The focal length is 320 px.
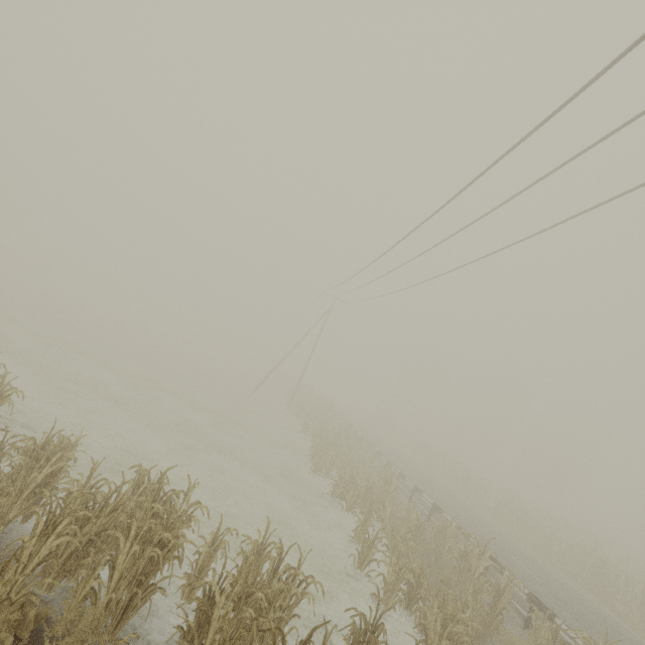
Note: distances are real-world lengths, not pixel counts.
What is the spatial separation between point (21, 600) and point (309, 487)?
1282cm

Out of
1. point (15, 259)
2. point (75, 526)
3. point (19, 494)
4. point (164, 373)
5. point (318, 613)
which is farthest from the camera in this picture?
point (15, 259)

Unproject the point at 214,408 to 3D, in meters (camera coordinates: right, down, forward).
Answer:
(-7.42, 5.90, 22.09)

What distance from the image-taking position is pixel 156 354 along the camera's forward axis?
103 feet

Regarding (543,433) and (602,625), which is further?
(543,433)

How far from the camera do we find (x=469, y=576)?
1002cm

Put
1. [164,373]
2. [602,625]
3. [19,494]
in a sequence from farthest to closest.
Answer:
[164,373], [602,625], [19,494]

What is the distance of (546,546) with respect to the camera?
19.9m

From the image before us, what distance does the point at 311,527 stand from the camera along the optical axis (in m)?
12.0

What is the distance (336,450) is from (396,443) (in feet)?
80.0

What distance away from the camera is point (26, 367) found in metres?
14.5

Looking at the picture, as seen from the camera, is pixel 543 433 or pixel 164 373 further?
pixel 543 433

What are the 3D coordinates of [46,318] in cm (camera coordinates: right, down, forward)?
(-2093, -27, 2448)

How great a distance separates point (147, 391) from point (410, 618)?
1702 centimetres

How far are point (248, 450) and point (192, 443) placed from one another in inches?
130

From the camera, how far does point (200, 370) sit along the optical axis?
111 feet

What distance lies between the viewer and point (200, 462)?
43.1 ft

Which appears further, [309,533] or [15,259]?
[15,259]

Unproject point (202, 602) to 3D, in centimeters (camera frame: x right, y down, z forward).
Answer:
(-179, 416, 480)

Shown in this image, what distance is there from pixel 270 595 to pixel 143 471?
11.0 ft
